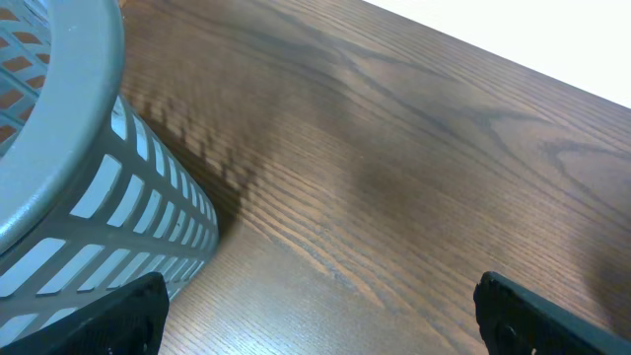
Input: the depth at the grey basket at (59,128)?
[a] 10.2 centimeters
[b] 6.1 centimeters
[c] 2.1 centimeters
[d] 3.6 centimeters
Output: a
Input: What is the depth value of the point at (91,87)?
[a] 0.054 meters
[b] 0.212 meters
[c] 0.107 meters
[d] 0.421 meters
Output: c
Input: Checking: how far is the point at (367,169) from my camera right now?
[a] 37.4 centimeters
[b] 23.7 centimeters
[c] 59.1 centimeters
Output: a
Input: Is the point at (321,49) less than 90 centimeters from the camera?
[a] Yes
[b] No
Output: a
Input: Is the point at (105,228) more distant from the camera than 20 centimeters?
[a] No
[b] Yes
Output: a
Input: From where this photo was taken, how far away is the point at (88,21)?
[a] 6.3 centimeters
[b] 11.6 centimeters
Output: b
